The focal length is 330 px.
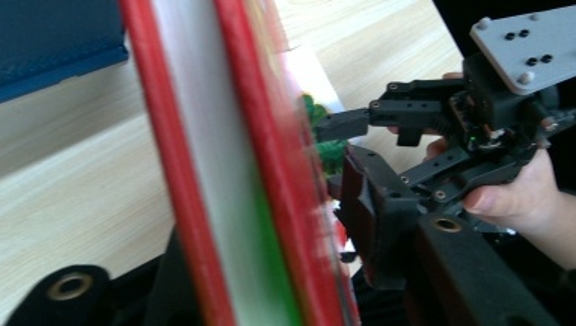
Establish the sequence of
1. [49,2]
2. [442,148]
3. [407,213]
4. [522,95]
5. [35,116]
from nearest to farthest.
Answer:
[407,213] → [49,2] → [522,95] → [35,116] → [442,148]

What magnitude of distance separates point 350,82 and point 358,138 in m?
0.059

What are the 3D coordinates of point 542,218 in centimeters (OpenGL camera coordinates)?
(18.7, -4.0, -24.7)

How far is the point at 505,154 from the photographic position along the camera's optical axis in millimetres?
200

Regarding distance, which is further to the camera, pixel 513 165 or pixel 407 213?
pixel 513 165

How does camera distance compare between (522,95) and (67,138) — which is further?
(67,138)

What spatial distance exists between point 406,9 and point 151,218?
0.371m

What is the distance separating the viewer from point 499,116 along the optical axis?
180mm

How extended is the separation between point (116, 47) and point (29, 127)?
7.7 centimetres

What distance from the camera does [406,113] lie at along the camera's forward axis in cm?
23.8

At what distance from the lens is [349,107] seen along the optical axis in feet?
1.067

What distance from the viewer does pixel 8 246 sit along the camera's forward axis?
0.180 meters

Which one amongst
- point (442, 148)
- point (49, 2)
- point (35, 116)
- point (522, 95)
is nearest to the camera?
point (49, 2)

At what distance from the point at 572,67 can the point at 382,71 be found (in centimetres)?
21.0

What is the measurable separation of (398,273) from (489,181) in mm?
157

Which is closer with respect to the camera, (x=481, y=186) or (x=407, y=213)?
(x=407, y=213)

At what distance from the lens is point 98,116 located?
21.4 centimetres

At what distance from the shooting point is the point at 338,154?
0.283 metres

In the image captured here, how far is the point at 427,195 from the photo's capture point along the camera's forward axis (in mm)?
205

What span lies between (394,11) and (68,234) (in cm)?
39.2

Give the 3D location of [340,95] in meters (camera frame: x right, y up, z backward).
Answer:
(0.051, 0.066, -0.323)

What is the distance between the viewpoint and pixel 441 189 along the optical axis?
20.0cm

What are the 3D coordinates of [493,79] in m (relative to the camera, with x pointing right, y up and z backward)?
(0.111, 0.045, -0.179)
